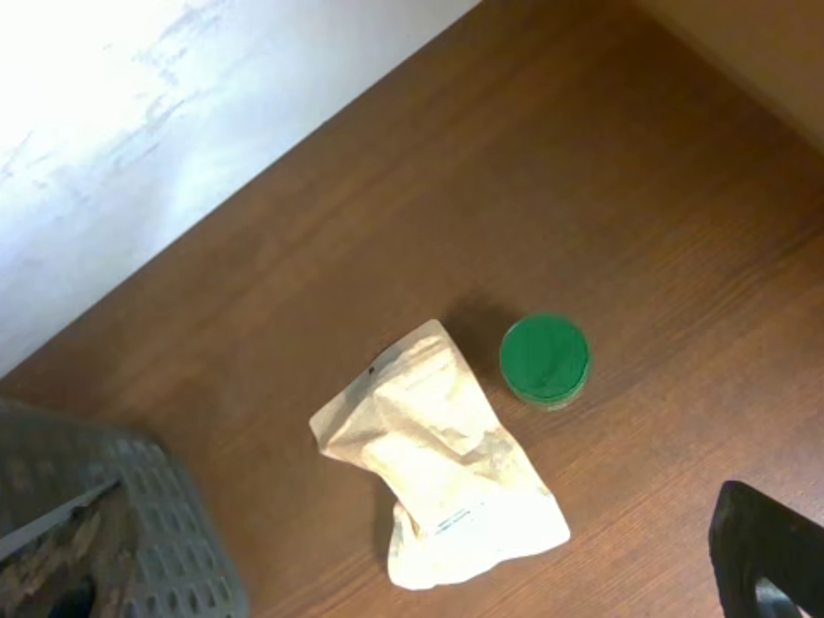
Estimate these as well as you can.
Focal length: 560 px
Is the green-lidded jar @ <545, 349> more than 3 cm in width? Yep.
